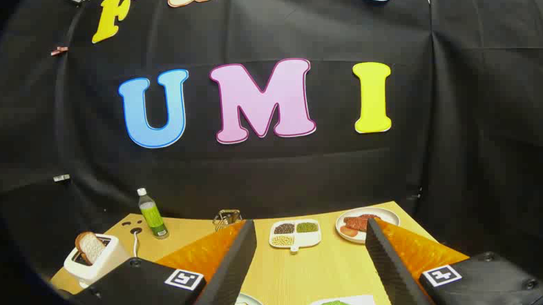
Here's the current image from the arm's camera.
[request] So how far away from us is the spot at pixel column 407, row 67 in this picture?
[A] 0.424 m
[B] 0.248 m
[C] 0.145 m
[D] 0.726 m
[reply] D
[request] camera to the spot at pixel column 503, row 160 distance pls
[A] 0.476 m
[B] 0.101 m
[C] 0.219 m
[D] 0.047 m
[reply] A
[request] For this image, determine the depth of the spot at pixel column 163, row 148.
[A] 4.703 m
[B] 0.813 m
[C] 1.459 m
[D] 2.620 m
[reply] B
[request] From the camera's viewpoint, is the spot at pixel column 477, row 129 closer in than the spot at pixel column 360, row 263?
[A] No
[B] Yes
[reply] A
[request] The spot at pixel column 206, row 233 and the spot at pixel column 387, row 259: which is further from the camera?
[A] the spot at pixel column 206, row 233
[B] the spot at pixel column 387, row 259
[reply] A
